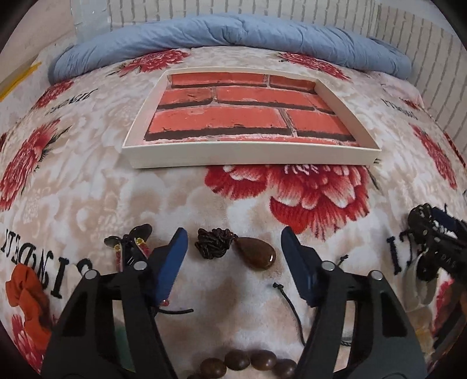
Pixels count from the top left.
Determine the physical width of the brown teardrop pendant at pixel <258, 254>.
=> 2.4 cm
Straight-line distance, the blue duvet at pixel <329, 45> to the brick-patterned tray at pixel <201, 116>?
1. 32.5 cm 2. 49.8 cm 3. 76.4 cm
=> 3.
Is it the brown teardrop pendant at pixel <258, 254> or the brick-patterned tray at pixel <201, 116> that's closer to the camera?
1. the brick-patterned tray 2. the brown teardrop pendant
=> 2.
